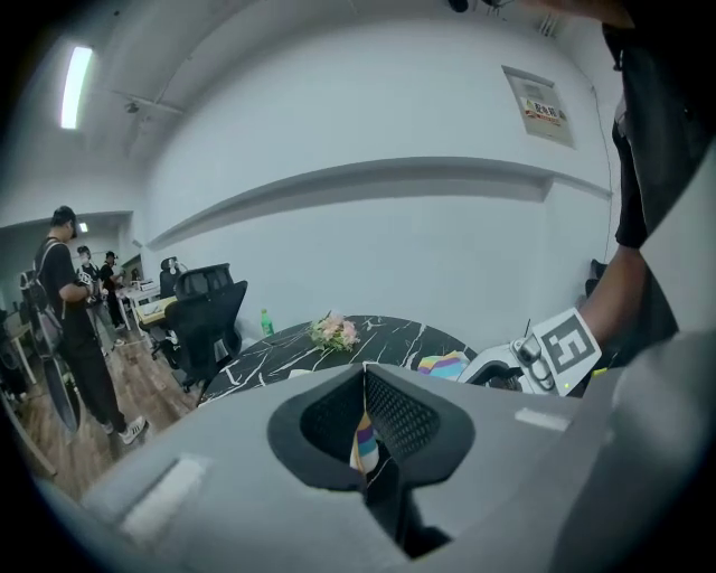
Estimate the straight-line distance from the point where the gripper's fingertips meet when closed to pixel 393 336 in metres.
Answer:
0.538

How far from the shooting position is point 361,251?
100.8 centimetres

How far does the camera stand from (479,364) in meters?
0.205

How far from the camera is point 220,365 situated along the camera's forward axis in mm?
889

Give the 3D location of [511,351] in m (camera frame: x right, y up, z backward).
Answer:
(0.210, -0.097, -0.179)

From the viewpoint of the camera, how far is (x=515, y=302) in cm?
84.9

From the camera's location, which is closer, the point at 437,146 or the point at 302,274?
the point at 437,146

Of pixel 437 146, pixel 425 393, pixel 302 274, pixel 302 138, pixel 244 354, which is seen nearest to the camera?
pixel 425 393

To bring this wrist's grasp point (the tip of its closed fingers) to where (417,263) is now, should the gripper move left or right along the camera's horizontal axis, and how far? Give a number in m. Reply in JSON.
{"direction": "right", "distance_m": 0.323}

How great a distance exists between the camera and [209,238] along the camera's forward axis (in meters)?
1.314

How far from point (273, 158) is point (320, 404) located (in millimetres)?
1256

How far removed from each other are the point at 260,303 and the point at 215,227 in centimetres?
87.0

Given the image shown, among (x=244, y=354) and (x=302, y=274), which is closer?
(x=244, y=354)

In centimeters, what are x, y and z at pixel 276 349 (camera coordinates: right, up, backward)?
(-29.8, -23.9, -54.2)

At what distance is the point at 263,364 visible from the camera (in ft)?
1.506

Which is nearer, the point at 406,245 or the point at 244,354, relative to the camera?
the point at 244,354

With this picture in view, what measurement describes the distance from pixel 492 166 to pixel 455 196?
0.273 metres

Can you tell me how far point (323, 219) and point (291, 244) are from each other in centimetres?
29.6

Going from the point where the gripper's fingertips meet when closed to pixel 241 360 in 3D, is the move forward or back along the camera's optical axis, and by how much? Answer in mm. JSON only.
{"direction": "forward", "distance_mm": 354}

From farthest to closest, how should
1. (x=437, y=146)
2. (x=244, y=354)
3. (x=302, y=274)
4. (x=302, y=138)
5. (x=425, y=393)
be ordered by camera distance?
1. (x=302, y=274)
2. (x=302, y=138)
3. (x=437, y=146)
4. (x=244, y=354)
5. (x=425, y=393)

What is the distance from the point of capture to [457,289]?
0.925 m

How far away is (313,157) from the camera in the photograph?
79.5 cm

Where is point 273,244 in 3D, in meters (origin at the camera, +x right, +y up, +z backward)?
(-0.640, 0.280, -1.147)

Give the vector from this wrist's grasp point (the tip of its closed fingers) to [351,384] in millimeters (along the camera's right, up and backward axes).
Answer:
(-13, -7, 19)

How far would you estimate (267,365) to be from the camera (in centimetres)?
45.8

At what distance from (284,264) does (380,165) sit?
0.902 meters

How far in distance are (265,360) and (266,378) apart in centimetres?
8.9
